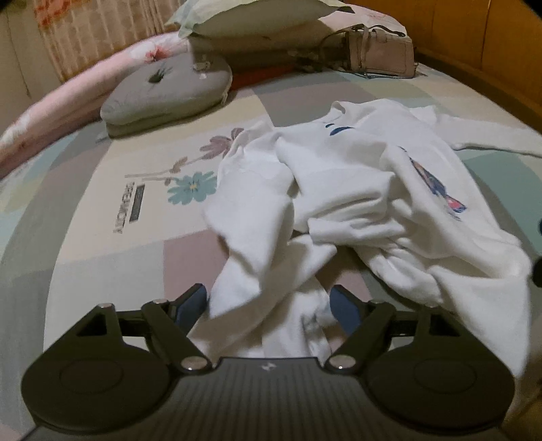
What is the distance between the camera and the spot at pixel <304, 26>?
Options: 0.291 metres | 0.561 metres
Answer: 0.561 metres
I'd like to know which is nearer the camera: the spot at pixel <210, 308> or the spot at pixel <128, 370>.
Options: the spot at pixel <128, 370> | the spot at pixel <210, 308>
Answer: the spot at pixel <128, 370>
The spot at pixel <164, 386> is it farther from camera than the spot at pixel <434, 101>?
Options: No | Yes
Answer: No
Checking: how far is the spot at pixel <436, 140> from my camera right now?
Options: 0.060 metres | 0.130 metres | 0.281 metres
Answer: 0.281 metres
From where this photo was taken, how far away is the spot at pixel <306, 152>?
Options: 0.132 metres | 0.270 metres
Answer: 0.270 metres
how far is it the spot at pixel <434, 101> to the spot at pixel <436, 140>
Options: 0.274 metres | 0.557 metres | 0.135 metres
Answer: 0.274 metres
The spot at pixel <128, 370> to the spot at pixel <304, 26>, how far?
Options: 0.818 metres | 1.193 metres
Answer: 0.818 metres
